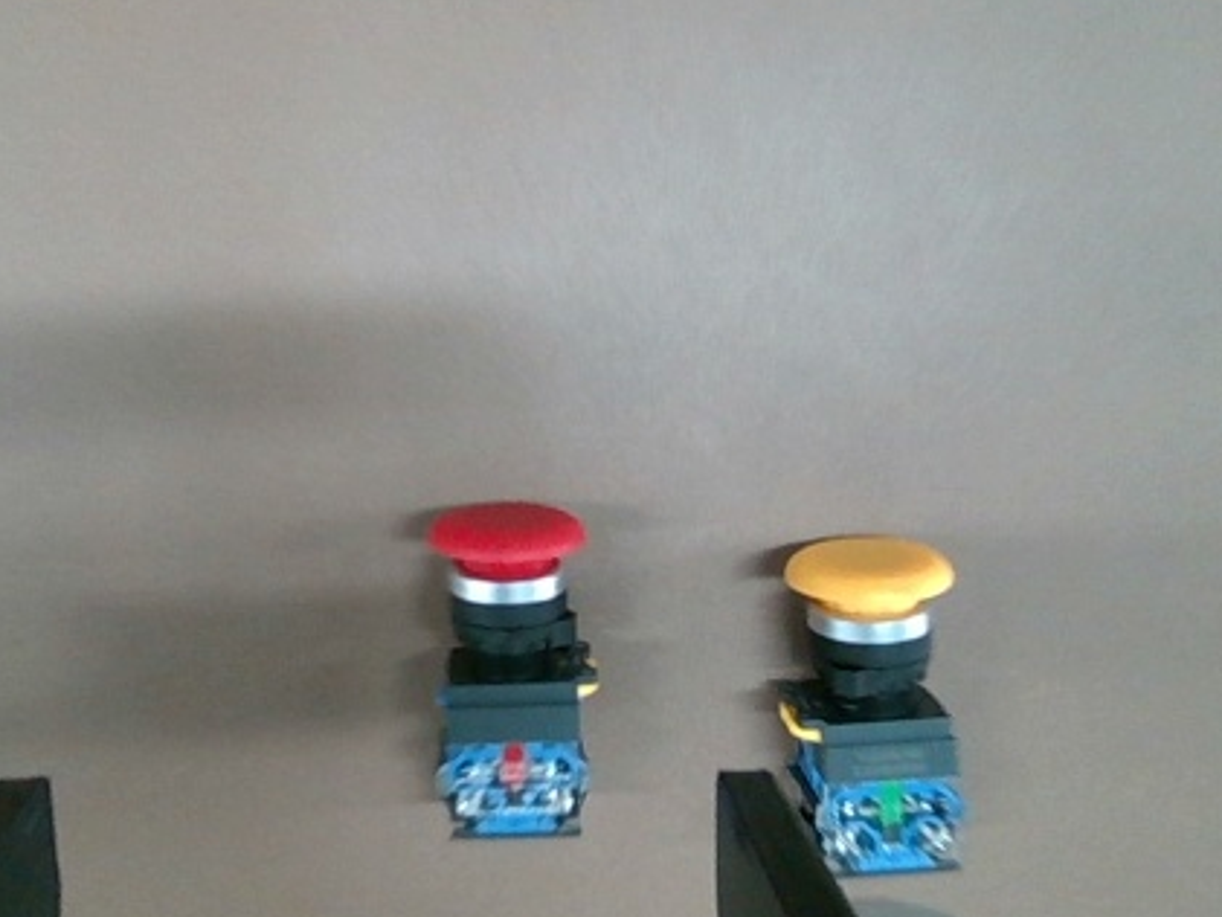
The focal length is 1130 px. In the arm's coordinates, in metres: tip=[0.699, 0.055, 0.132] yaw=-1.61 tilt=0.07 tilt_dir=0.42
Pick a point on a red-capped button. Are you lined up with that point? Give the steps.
Red-capped button: at (500, 541)
Going straight down, the gripper lands at: (430, 587)
Error right in the image ≈ 0.018 m
Error up in the image ≈ 0.018 m
Image right, in the arm's axes = (cos(yaw), sin(yaw)) = (cos(-1.61), sin(-1.61)) = (-0.039, -0.999)
Image up, in the arm's axes = (-sin(yaw), cos(yaw)) = (0.999, -0.039)
Move = error right · image right + error up · image up = 0.018 · (-0.039, -0.999) + 0.018 · (0.999, -0.039) = (0.017, -0.019) m
New position = tip + move = (0.699, 0.055) + (0.017, -0.019) = (0.716, 0.036) m
Distance to move = √(0.017² + (-0.019)²) = 0.025 m
Lined up (within 0.02 m)? 0.025 ≥ 0.02, so no
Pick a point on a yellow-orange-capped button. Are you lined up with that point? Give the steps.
Yellow-orange-capped button: at (863, 576)
Going straight down, the gripper lands at: (430, 587)
Error right in the image ≈ 0.105 m
Error up in the image ≈ 0.008 m
Image right, in the arm's axes = (cos(yaw), sin(yaw)) = (cos(-1.61), sin(-1.61)) = (-0.039, -0.999)
Image up, in the arm's axes = (-sin(yaw), cos(yaw)) = (0.999, -0.039)
Move = error right · image right + error up · image up = 0.105 · (-0.039, -0.999) + 0.008 · (0.999, -0.039) = (0.004, -0.105) m
New position = tip + move = (0.699, 0.055) + (0.004, -0.105) = (0.703, -0.050) m
Distance to move = √(0.004² + (-0.105)²) = 0.105 m
Lined up (within 0.02 m)? 0.105 ≥ 0.02, so no
